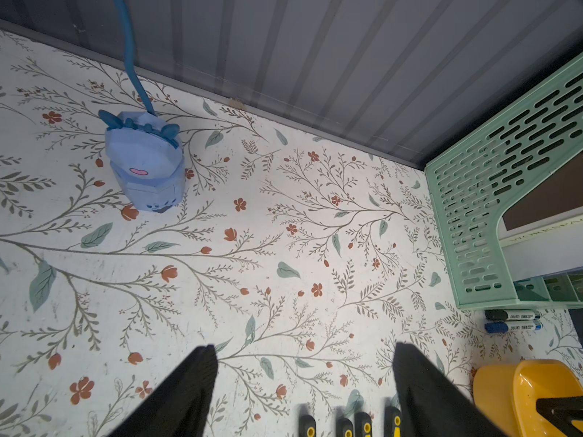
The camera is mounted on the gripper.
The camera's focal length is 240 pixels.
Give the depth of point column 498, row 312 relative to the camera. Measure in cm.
I'd estimate 39.5 centimeters.

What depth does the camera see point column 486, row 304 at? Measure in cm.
Point column 486, row 304 sits about 34.2 centimeters away.

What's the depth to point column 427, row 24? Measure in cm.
Roughly 28.3 centimeters from the viewpoint.

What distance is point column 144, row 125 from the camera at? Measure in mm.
That's 192 millimeters.

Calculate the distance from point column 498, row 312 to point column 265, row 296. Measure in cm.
Around 39.8 centimeters, point to point.

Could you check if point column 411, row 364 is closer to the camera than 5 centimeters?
nope

